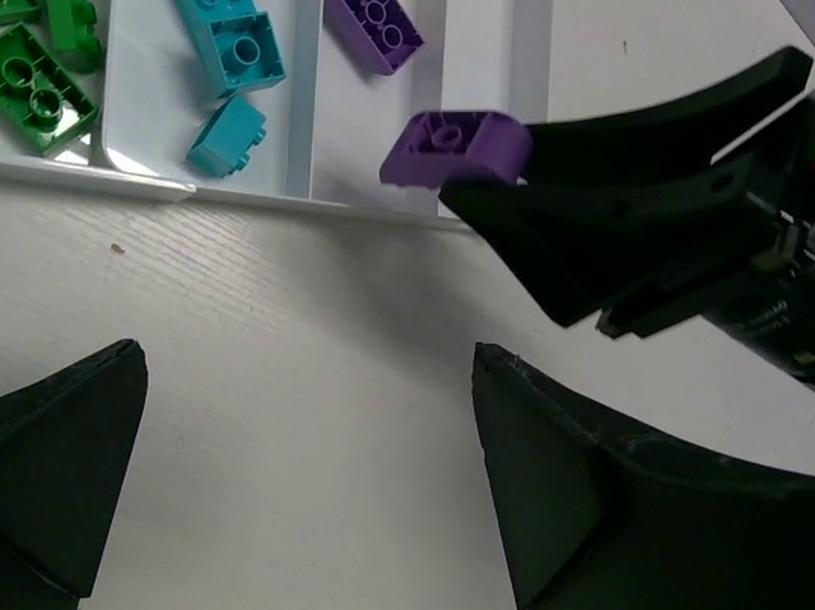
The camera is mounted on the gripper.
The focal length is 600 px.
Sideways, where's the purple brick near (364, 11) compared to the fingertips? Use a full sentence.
The left/right gap between the gripper fingers and the purple brick near (364, 11) measures 2.4 cm to the right.
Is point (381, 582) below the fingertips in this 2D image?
Yes.
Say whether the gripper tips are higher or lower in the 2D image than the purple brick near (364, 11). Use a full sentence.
In the 2D image, the gripper tips appear lower than the purple brick near (364, 11).
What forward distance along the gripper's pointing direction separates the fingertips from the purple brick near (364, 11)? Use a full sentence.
The approach-axis offset between the TCP and the purple brick near (364, 11) is 24.6 cm.
